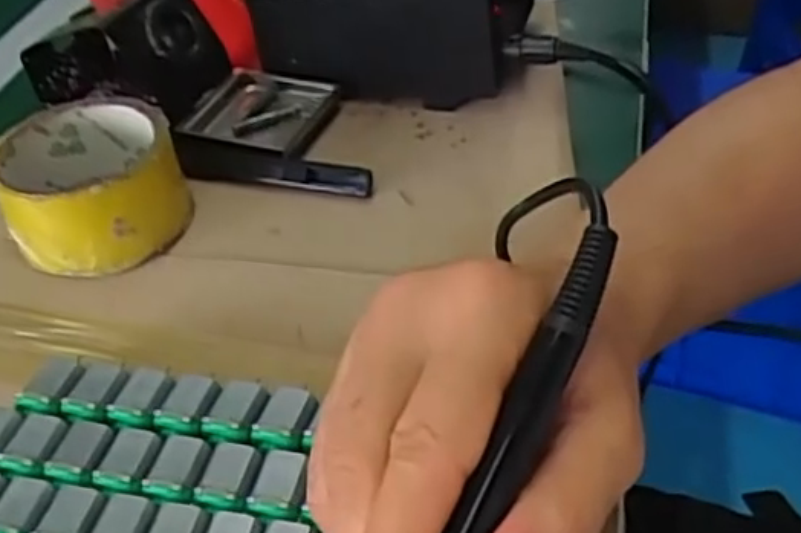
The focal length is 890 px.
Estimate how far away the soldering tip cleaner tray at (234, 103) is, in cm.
49.8
